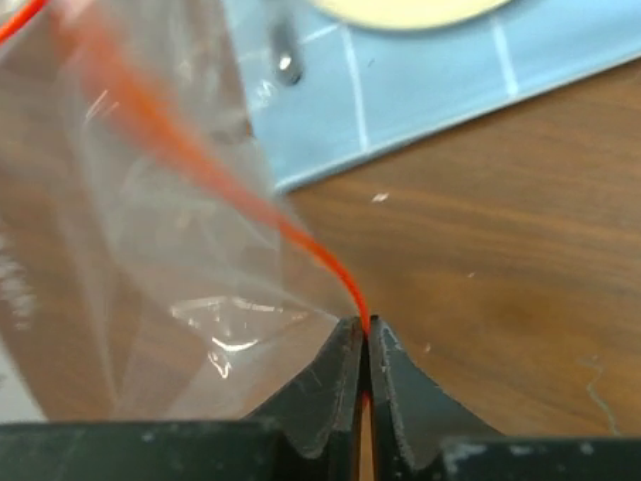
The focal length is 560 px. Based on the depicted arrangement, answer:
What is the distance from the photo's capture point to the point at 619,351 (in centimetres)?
25.9

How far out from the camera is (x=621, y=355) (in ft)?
0.85

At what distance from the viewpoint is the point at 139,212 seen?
15.06 inches

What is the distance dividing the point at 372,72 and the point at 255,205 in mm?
104

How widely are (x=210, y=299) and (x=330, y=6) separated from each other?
18.9 centimetres

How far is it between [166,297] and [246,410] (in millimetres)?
91

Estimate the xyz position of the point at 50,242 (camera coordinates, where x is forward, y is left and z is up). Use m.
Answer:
(0.414, 0.192, -0.002)

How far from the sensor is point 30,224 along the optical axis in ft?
1.39

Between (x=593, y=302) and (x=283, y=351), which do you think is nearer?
(x=593, y=302)

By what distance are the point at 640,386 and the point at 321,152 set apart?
209 mm

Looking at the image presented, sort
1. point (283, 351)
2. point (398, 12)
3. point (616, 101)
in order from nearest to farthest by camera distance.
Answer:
point (616, 101)
point (398, 12)
point (283, 351)

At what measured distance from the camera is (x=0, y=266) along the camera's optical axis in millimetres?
426

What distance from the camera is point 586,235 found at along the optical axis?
268 mm

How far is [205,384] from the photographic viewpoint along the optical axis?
0.36m

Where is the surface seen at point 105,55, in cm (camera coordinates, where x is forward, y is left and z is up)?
(40.4, 14.8, 12.8)

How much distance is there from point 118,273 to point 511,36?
28.7cm

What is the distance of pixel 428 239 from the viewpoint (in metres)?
0.30

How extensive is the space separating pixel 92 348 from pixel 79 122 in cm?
15.8

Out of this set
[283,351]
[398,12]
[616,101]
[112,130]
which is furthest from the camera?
[112,130]

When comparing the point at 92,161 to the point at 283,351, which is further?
the point at 92,161

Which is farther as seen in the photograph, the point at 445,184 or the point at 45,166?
the point at 45,166

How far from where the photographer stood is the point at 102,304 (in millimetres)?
390

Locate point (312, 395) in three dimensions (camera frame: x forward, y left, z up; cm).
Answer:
(9.1, 0.1, -2.5)
